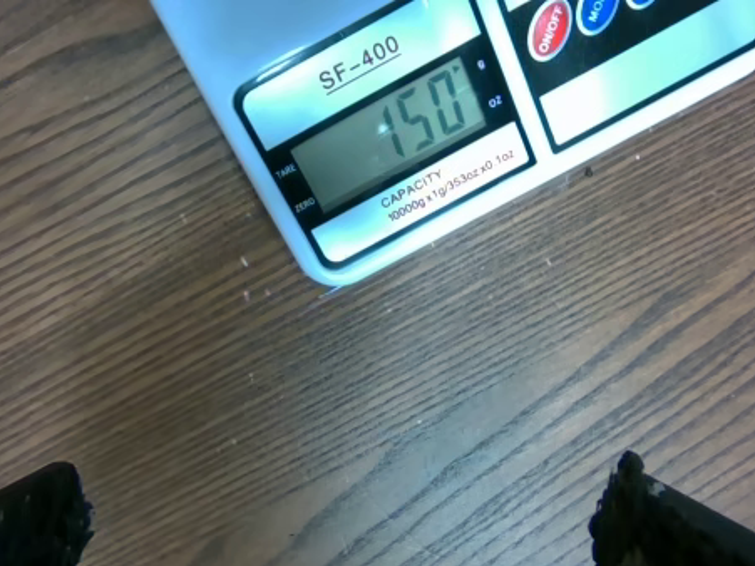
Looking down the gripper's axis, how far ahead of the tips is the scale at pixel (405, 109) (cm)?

Roughly 8.4 centimeters ahead of the tips.

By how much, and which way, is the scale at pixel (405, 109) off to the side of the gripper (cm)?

Just about 1.5 centimeters to the right.

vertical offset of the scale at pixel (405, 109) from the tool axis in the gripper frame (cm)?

It's 5.4 centimeters up in the gripper's frame.

